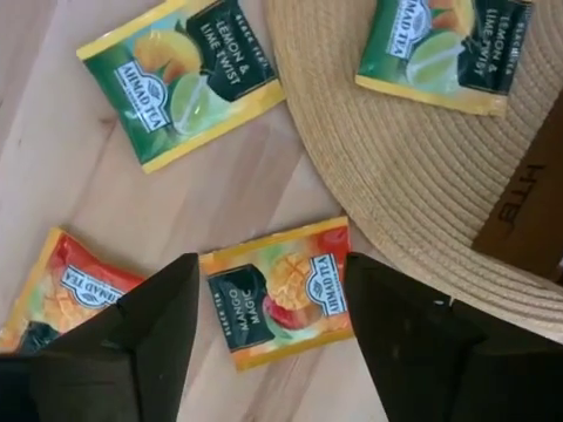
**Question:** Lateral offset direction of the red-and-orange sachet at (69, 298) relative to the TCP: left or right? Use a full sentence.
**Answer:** Relative to my fingers, the red-and-orange sachet at (69, 298) is on my left.

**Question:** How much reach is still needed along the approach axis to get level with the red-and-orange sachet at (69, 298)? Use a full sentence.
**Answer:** Along the gripper's pointing direction, the red-and-orange sachet at (69, 298) lies ahead of the fingertips by 6.6 centimeters.

